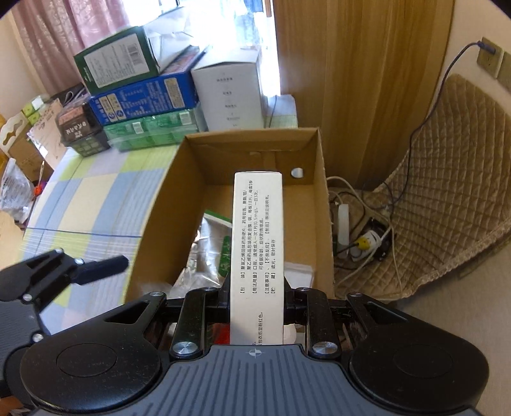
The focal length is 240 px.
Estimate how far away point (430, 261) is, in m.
0.523
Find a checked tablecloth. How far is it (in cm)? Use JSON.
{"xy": [96, 198], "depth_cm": 48.8}
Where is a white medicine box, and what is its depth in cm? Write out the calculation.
Location: (257, 243)
Opposite edges: (231, 258), (283, 258)
Size in the image = 283 - 231 = 52 px
Real size ≈ 2.2 cm
Depth = focal length · real size / size in the image = 240 · 2.2 / 52 = 10.2 cm
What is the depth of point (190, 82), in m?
0.407
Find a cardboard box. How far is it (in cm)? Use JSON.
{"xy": [252, 141], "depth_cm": 35.6}
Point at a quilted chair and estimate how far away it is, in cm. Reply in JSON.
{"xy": [447, 179], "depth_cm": 46.8}
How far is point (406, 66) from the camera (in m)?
0.468
